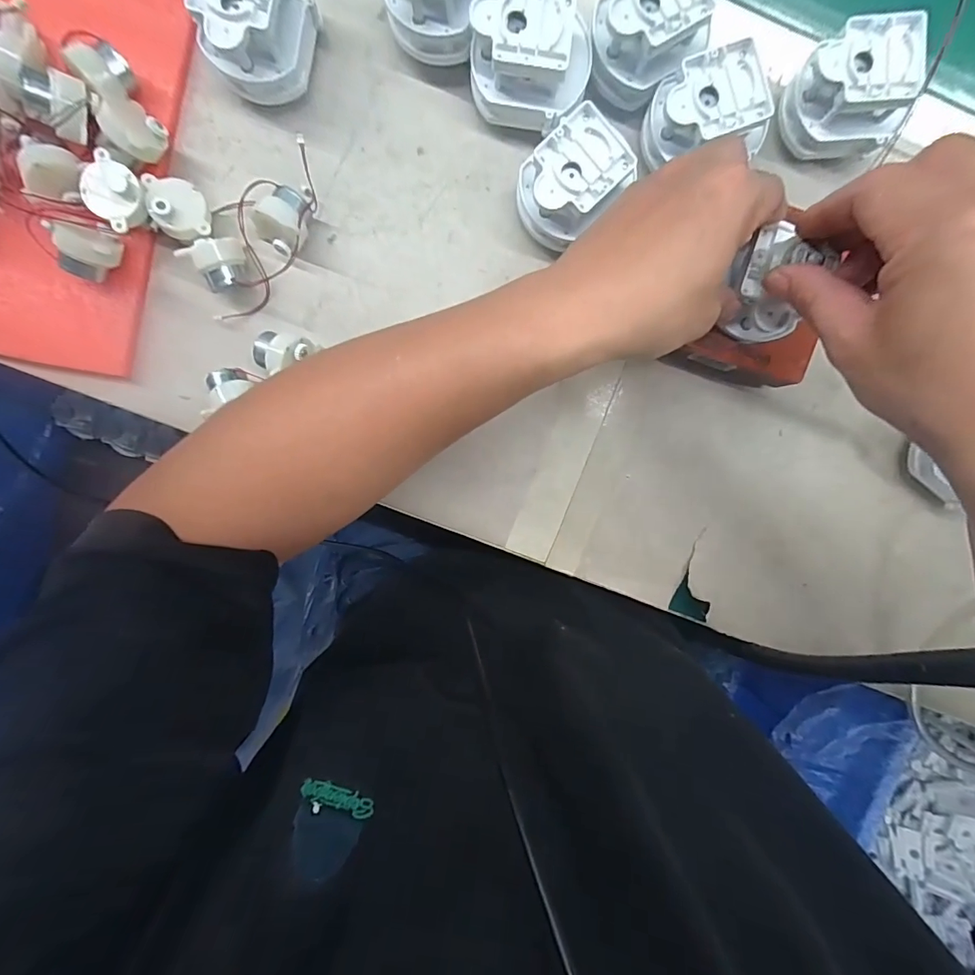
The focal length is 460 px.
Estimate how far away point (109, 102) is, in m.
0.251
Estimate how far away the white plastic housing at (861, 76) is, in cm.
27.2
